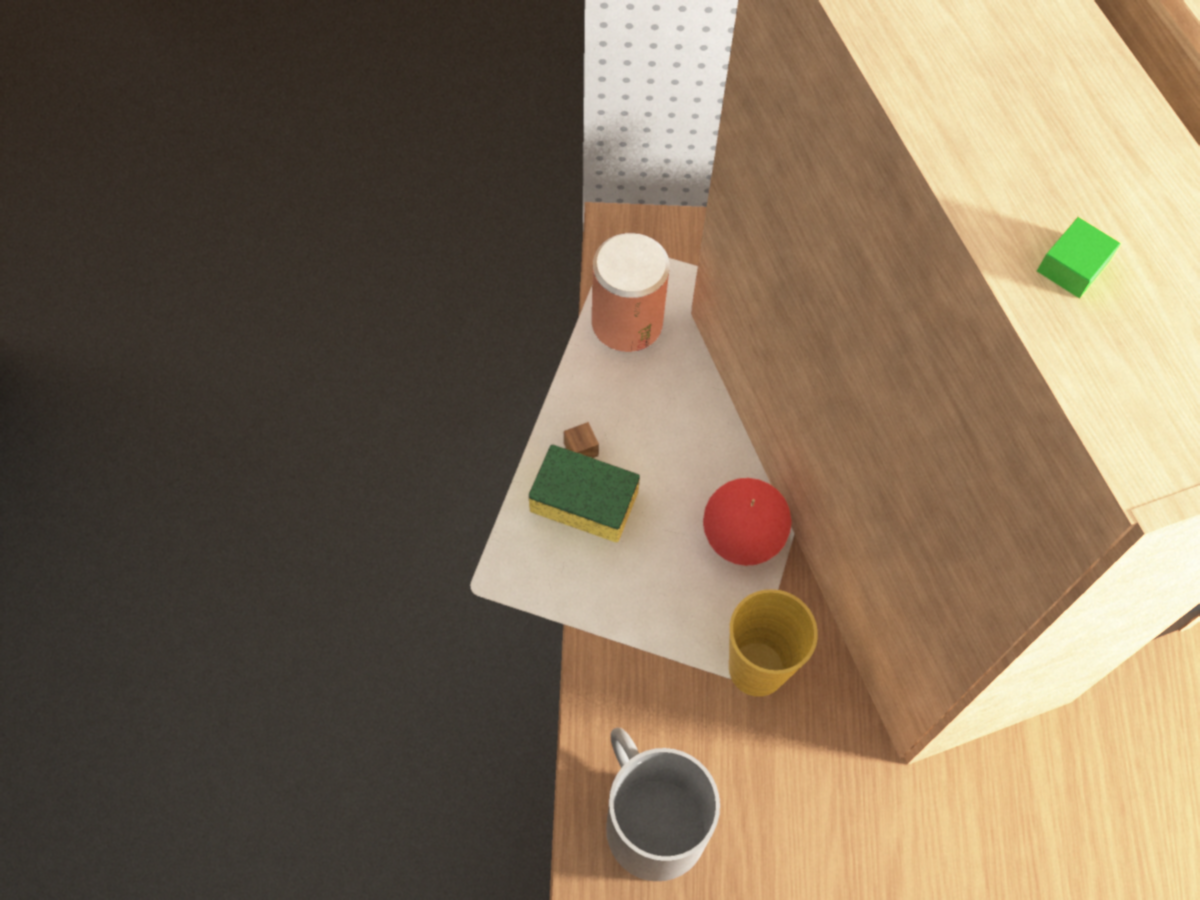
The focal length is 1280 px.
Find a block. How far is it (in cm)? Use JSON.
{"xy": [1078, 257], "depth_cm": 71.6}
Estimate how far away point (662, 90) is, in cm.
160.7
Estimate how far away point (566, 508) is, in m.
1.194
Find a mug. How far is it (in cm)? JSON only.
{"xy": [659, 810], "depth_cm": 110.7}
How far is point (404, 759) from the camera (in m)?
1.849
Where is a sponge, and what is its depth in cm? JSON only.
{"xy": [584, 493], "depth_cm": 120.1}
